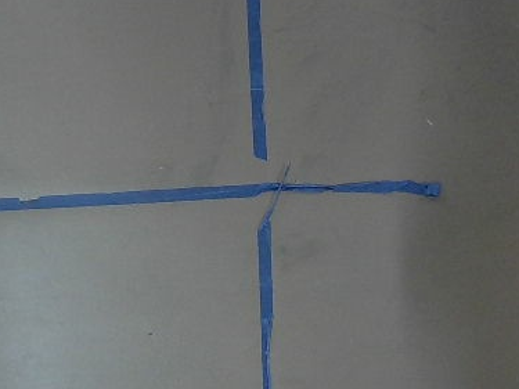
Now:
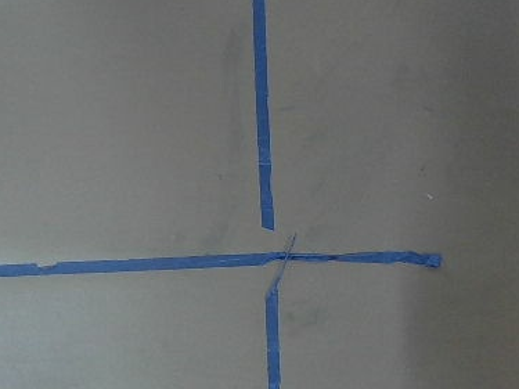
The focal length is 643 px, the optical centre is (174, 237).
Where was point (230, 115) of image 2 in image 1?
[220, 37]
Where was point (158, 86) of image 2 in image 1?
[143, 6]
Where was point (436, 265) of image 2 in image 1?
[435, 194]
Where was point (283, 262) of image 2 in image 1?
[276, 193]
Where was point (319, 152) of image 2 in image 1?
[314, 77]
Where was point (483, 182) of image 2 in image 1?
[486, 106]
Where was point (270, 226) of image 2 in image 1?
[263, 155]
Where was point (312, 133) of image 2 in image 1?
[307, 56]
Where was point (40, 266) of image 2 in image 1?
[23, 200]
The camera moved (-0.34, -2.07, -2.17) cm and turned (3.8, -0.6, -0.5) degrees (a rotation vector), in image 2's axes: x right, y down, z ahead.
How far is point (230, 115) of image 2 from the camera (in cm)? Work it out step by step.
Match in image 1: (220, 37)
Lens distortion: small
With the camera's turn undone = (220, 37) rotated by (-3.8, 0.6, 0.5) degrees = (227, 83)
Parallax in y = 83 − 115 = -32 px
Pixels from centre = 83 − 237 = -154 px
Depth = (focal length × move down − pixels from centre × move ahead) ÷ parallax = (643 × (-2.07) − (-154) × (-2.17)) ÷ (-32) = (-1331.01 − 334.18) ÷ (-32) = -1665.19 ÷ (-32) = 52.0 cm
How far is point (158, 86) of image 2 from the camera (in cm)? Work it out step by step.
Match in image 1: (143, 6)
Lens distortion: small
With the camera's turn undone = (143, 6) rotated by (-3.8, 0.6, 0.5) degrees = (152, 53)
Parallax in y = 53 − 86 = -33 px
Pixels from centre = 53 − 237 = -184 px
Depth = (focal length × move down − pixels from centre × move ahead) ÷ parallax = (643 × (-2.07) − (-184) × (-2.17)) ÷ (-33) = (-1331.01 − 399.28) ÷ (-33) = -1730.29 ÷ (-33) = 52.4 cm
